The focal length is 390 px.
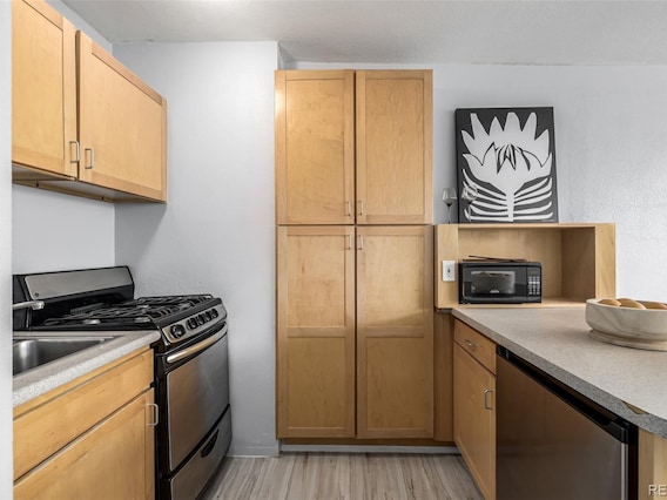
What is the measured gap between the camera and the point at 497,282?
230 centimetres

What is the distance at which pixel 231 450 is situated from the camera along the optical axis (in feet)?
7.96

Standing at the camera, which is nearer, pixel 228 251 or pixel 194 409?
pixel 194 409

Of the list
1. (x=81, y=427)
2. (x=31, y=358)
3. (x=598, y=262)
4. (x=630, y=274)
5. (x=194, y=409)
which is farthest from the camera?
(x=630, y=274)

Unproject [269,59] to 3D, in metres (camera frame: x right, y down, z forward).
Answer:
(-0.39, -1.17, 2.44)

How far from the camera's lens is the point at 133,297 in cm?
248

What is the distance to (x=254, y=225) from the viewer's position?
8.03 feet

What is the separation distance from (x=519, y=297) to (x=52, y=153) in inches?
93.7

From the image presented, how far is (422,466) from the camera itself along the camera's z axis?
2.28 metres

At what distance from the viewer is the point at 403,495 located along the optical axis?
2.00 meters

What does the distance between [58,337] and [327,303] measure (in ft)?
4.27

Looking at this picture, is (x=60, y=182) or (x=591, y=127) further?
(x=591, y=127)

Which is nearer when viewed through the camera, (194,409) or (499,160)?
(194,409)

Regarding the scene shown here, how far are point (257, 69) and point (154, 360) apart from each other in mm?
1772

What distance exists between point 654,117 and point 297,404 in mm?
3158

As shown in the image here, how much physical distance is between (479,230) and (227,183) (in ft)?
5.55

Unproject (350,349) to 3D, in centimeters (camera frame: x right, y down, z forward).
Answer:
(10, 59, 236)

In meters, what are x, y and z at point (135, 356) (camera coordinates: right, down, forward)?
(-0.76, 0.41, 1.54)

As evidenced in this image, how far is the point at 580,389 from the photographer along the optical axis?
1.02 m

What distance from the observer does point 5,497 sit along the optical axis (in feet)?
1.81

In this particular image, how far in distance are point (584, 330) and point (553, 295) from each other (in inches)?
46.1

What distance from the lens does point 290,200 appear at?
237 centimetres

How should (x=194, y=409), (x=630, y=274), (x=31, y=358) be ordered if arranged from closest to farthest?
(x=31, y=358)
(x=194, y=409)
(x=630, y=274)
